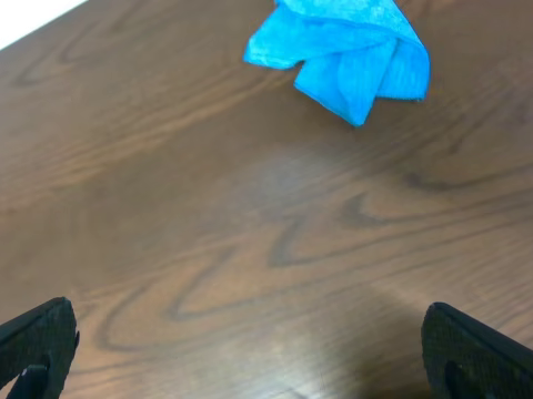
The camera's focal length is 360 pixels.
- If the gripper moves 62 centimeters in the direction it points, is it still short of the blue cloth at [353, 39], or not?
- Nope.
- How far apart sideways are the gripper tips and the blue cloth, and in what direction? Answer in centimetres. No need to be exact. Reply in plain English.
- 13 centimeters right or so.
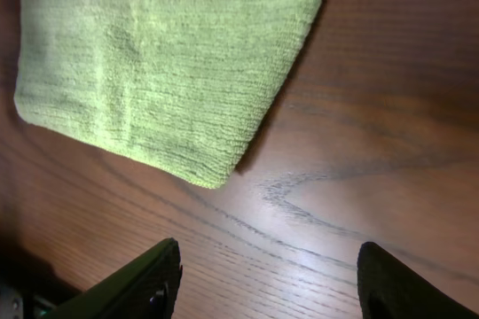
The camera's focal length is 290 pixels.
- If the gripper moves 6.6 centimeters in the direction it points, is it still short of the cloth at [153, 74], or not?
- Yep.
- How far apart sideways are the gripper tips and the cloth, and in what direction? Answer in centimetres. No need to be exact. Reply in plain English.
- 9 centimeters left or so.
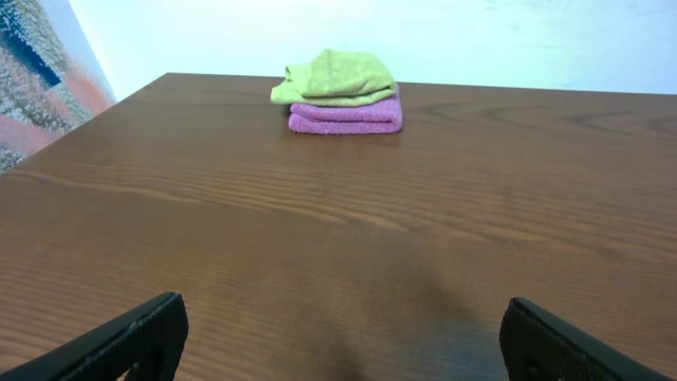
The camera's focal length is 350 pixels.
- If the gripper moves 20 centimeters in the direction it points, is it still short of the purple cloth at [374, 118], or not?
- Yep.
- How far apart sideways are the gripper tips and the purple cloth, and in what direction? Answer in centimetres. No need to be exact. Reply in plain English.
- 4 centimeters right or so.
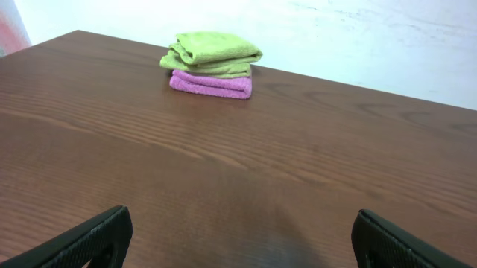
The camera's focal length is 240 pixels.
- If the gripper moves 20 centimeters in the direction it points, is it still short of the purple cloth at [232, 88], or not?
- Yep.
